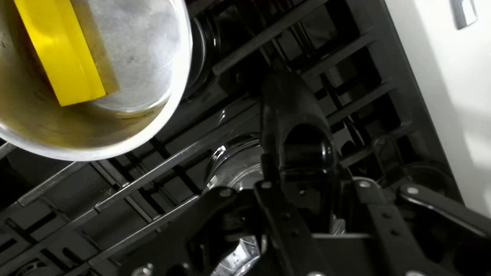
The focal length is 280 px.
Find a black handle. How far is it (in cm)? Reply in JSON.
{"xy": [285, 100], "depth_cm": 18.2}
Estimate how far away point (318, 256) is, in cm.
7.6
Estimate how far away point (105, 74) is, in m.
0.25
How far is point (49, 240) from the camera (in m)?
0.33
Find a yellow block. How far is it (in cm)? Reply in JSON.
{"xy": [63, 50], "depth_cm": 21.6}
